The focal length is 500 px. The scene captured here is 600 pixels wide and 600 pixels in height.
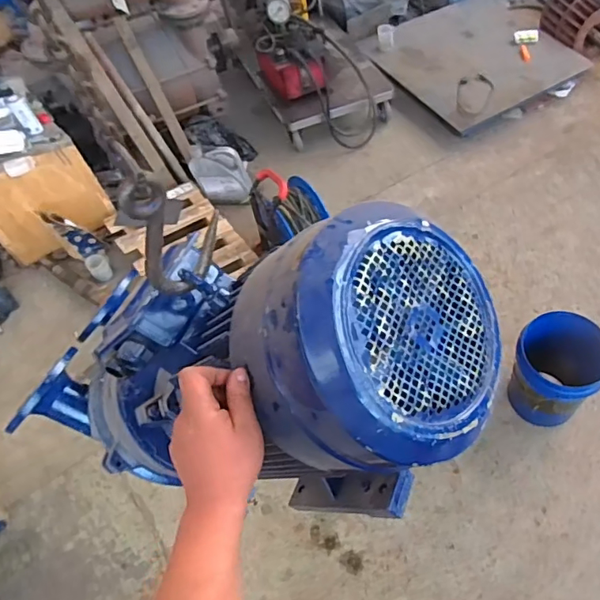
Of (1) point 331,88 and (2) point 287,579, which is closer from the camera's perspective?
(2) point 287,579

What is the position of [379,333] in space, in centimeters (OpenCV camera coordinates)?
(8.2, 3.5, 48.6)

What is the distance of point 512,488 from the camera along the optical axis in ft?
4.93

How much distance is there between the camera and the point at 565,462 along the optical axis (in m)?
1.52

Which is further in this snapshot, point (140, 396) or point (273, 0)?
point (273, 0)

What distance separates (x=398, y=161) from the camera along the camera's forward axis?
2.58 metres

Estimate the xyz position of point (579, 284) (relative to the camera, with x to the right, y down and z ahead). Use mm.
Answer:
(1204, -72, 1951)

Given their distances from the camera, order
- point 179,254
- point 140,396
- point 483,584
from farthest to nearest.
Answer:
1. point 483,584
2. point 140,396
3. point 179,254

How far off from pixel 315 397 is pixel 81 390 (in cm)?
72.2

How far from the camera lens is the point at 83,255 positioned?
2.52 metres

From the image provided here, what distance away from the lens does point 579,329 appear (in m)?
1.43

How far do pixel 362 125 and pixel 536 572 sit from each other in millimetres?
2184

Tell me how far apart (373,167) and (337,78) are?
0.45m

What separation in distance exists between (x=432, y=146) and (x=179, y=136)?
125.3 centimetres

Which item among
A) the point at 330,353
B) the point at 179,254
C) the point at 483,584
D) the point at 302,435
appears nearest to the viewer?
the point at 330,353

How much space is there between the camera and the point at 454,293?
56.8 cm

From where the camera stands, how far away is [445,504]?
5.059 ft

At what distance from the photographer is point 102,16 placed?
2388mm

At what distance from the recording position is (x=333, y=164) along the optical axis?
2.74 meters

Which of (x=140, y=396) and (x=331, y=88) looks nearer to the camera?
(x=140, y=396)

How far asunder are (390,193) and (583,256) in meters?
1.00

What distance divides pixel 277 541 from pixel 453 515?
57.6 cm

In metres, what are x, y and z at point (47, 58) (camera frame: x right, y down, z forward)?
(-1.040, -1.028, 2.536)
